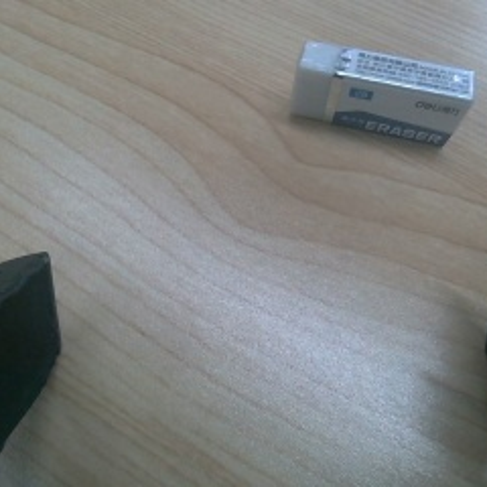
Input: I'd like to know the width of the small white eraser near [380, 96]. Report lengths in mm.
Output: 20 mm
